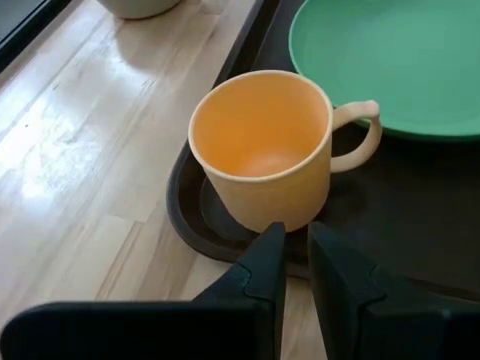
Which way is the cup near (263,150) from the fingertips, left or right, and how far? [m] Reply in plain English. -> Maybe 0.016 m to the left.
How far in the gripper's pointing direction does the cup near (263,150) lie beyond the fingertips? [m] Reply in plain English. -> It's 0.154 m.
